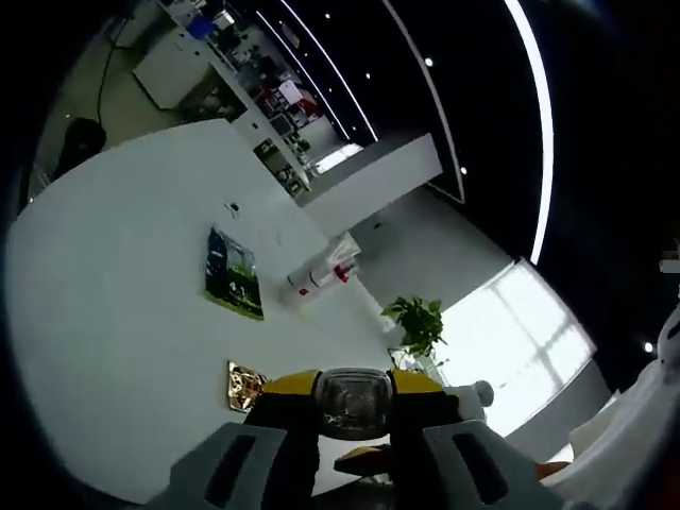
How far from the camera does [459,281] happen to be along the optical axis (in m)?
2.708

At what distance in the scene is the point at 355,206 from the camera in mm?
2986

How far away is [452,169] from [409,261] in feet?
5.289

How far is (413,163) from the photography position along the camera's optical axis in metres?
2.772

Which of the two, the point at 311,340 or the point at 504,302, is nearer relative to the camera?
the point at 311,340

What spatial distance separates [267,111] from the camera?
3499 mm

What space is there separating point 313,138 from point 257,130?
13.561 ft

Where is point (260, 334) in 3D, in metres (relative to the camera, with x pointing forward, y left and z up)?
(0.316, 0.139, -0.100)

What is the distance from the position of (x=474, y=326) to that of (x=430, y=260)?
1126 mm

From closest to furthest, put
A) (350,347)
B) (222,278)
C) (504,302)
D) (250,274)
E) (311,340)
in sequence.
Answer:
(222,278)
(250,274)
(311,340)
(350,347)
(504,302)

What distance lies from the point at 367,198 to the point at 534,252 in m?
2.273

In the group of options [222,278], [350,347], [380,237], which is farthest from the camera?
[380,237]

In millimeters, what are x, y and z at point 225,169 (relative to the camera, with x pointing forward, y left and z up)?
(506, 346, 275)

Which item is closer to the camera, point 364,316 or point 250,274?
point 250,274

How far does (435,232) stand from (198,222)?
11.118 ft

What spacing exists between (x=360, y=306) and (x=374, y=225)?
2.939m

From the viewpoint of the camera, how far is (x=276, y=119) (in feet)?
10.058

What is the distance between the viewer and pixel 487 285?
99.06 inches

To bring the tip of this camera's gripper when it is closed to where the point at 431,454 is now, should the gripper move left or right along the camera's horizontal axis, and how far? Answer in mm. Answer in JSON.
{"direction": "right", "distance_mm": 26}

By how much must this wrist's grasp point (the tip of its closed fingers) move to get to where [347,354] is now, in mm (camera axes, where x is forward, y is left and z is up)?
(470, 6, -187)

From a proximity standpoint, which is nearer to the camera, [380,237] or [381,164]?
[381,164]

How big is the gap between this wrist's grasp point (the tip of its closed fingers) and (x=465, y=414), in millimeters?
173

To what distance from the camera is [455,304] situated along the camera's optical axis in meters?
2.571

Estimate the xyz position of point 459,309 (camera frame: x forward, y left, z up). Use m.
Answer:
(2.555, -1.359, -0.510)

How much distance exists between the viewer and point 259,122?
190.2cm

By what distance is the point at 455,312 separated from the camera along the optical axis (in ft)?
8.377

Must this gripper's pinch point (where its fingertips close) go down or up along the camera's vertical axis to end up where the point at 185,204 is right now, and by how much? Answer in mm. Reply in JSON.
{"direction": "up", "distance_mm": 157}
